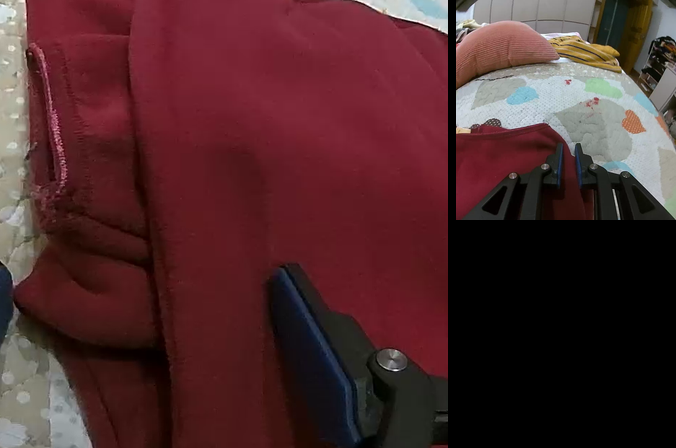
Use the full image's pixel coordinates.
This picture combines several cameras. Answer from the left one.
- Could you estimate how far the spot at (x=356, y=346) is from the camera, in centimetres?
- 8.9 centimetres
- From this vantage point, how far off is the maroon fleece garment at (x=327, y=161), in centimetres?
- 13.9 centimetres
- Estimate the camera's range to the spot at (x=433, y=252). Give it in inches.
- 5.7 inches
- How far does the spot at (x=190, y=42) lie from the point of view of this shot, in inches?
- 5.6 inches
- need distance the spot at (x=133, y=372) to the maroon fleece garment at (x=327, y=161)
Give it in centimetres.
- 8.6 centimetres
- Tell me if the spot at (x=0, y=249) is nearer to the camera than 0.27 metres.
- yep
